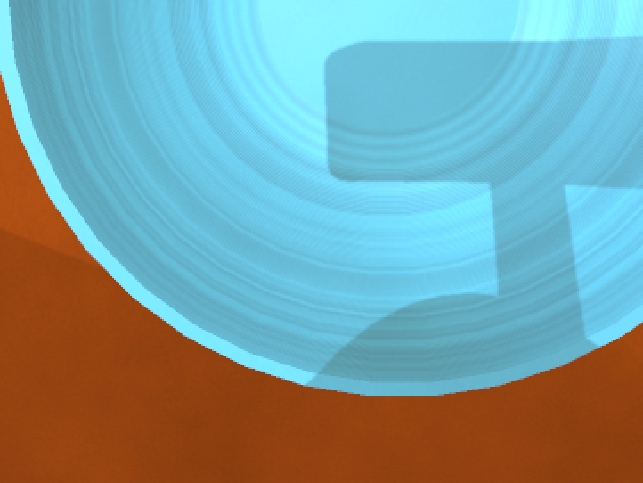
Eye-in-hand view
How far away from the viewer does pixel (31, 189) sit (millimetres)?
203
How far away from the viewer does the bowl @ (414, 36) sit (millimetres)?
187
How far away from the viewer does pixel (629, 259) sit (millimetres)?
170
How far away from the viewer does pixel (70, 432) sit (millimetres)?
227
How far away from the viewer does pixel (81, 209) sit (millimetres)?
155
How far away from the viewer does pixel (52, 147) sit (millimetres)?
153
